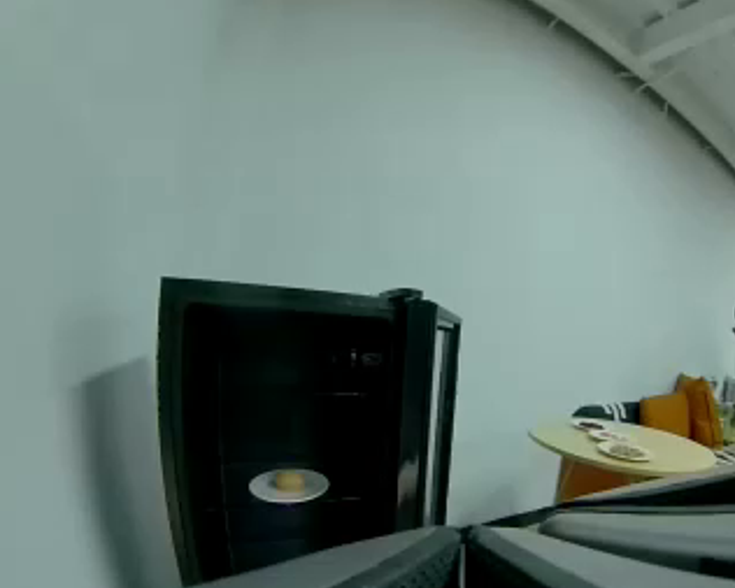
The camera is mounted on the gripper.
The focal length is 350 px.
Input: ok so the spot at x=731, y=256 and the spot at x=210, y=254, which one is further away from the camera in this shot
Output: the spot at x=731, y=256
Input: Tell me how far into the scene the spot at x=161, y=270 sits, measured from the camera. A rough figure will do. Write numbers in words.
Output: one hundred seven centimetres
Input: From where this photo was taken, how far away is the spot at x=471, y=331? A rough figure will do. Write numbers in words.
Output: one hundred forty-one centimetres
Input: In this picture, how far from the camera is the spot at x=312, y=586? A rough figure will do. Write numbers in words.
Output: six centimetres
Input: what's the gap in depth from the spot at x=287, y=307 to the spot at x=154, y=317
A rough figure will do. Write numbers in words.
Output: forty-nine centimetres
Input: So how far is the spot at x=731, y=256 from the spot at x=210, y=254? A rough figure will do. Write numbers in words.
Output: four hundred twenty-one centimetres
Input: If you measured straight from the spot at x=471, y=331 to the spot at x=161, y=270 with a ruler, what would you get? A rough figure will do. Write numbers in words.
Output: one hundred thirteen centimetres
